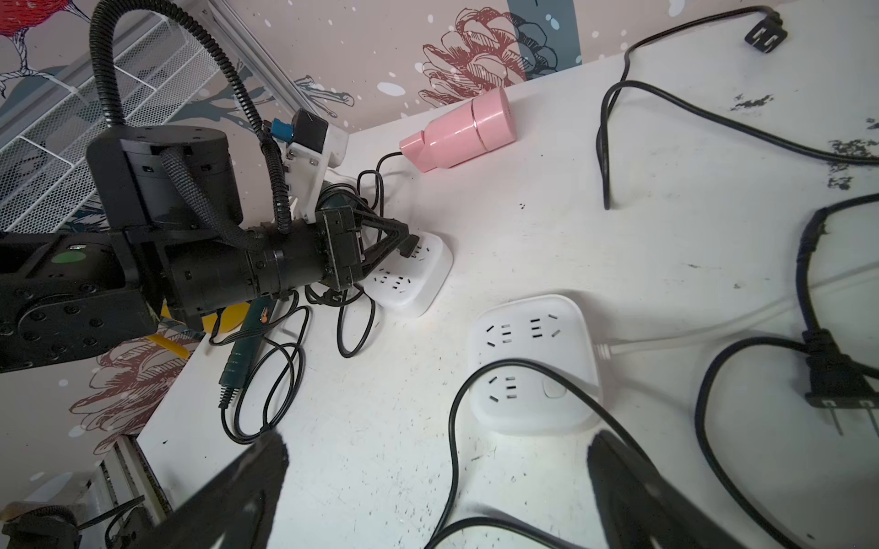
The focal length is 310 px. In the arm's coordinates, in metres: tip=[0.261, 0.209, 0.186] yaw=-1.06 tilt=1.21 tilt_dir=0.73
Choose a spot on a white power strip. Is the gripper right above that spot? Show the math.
White power strip: at (404, 282)
Going straight down, the gripper lands at: (562, 500)
Offset right in the image ~ -0.121 m
Offset up in the image ~ 0.193 m
Image right, in the arm's axes = (cos(yaw), sin(yaw)) = (cos(-1.06), sin(-1.06)) = (0.489, -0.872)
Image up, in the arm's axes = (-sin(yaw), cos(yaw)) = (0.872, 0.489)
Move = offset right * image right + offset up * image up = -0.121 * (0.489, -0.872) + 0.193 * (0.872, 0.489) = (0.109, 0.200) m
Goal = tip + move = (0.261, 0.209) + (0.109, 0.200) = (0.370, 0.409) m
Length of the move = sqrt(0.109**2 + 0.200**2) = 0.228 m
Lined up (within 0.02 m)? 0.228 >= 0.02, so no
